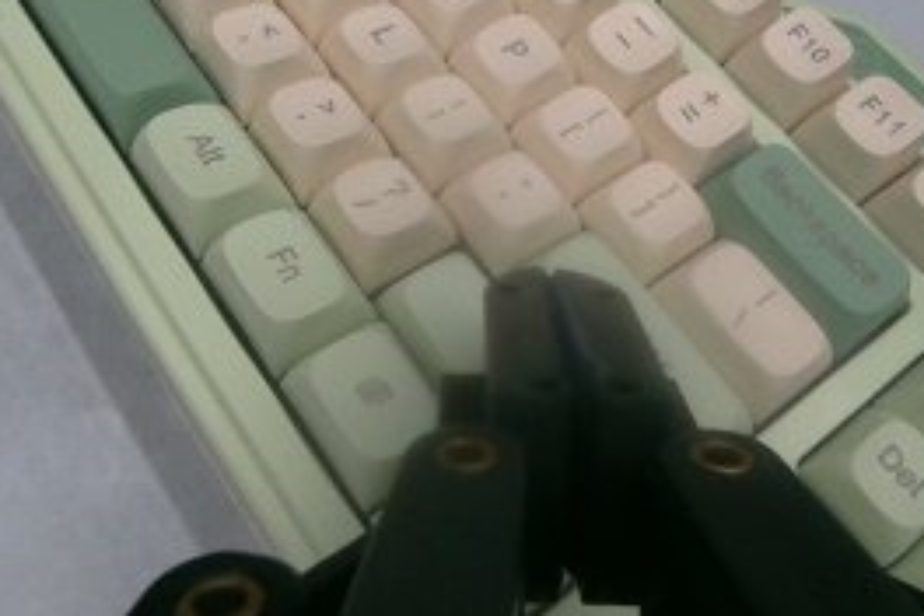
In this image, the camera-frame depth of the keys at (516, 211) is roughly 12 centimeters.
